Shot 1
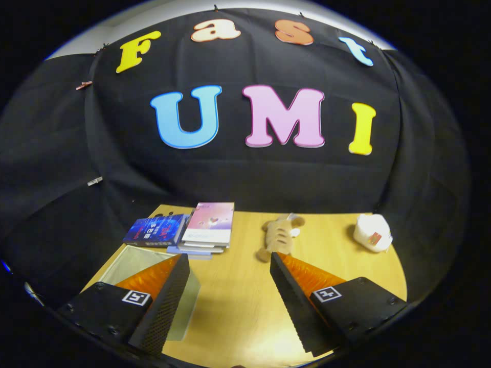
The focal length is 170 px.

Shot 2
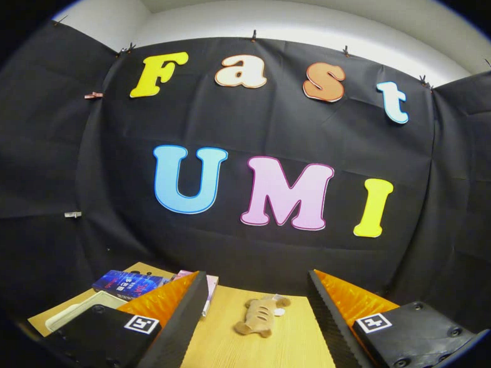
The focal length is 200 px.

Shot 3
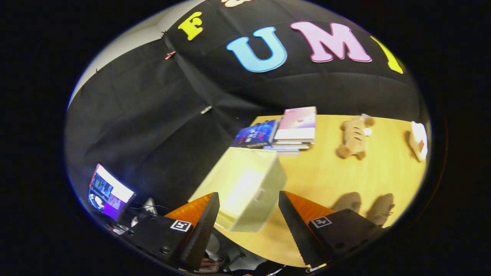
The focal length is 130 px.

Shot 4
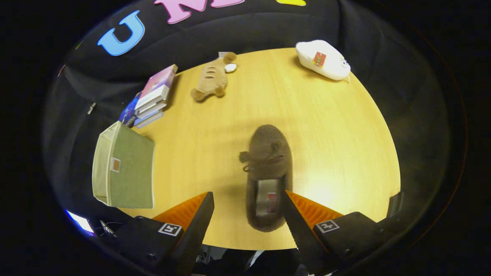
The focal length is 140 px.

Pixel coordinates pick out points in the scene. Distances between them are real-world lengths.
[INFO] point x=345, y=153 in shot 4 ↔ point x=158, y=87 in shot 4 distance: 656 mm
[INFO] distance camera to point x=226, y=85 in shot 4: 458 mm
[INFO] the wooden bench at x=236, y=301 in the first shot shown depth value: 365 mm
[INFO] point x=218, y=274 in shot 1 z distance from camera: 469 mm
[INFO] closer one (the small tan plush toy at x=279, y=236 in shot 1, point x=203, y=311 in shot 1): point x=203, y=311 in shot 1
